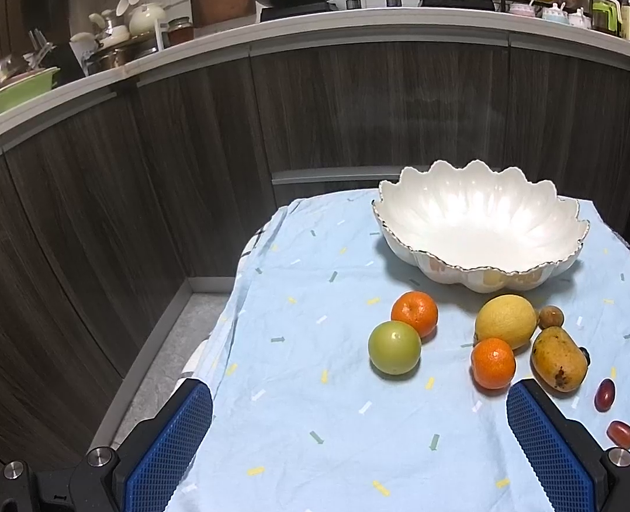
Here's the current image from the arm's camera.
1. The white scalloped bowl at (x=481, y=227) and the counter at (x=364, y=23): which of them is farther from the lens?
the counter
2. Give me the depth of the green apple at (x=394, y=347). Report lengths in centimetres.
28.7 centimetres
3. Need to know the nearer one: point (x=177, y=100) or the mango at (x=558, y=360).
the mango at (x=558, y=360)
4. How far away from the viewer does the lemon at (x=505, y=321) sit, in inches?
11.1 inches
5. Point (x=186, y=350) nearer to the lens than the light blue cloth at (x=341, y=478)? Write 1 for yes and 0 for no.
0
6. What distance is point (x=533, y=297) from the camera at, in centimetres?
34.8 centimetres
